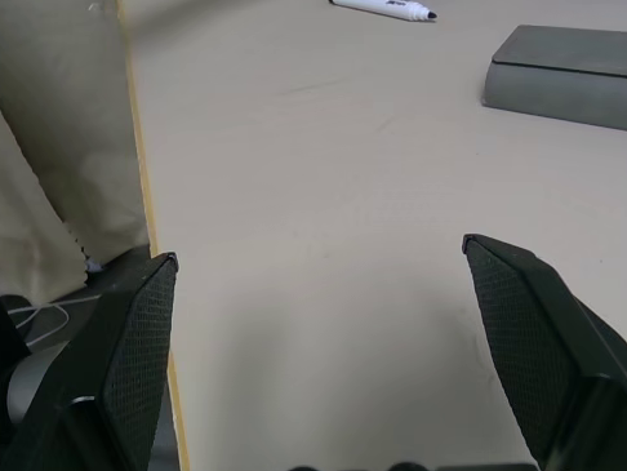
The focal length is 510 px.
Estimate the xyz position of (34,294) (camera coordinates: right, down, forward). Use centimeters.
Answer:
(-71.7, 15.2, 125.3)

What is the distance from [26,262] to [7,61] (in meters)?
0.515

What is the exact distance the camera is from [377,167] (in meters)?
0.283

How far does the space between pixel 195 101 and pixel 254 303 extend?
8.53 inches

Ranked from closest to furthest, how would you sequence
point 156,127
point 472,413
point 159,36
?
point 472,413, point 156,127, point 159,36

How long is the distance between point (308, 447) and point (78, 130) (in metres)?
1.108

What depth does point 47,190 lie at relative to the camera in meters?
1.162

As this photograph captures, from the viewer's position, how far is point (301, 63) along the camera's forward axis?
39.5cm

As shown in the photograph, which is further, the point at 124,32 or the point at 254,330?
the point at 124,32

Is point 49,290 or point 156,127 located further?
point 49,290

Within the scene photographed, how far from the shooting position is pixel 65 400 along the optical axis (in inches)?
3.02

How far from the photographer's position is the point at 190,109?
1.222 feet

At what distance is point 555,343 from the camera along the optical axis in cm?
8.8

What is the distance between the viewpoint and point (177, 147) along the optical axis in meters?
0.338

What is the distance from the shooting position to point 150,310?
108mm

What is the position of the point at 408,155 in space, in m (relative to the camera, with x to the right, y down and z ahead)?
(0.053, -0.045, 0.286)

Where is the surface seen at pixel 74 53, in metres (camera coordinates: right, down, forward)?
(-0.484, -0.368, 0.991)

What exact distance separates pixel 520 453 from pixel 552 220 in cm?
11.2

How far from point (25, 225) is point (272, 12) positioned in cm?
98.7

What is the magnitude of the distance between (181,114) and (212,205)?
121mm

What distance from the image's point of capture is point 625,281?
0.201m

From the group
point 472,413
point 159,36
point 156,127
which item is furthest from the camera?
point 159,36

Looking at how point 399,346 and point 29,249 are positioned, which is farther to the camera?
point 29,249
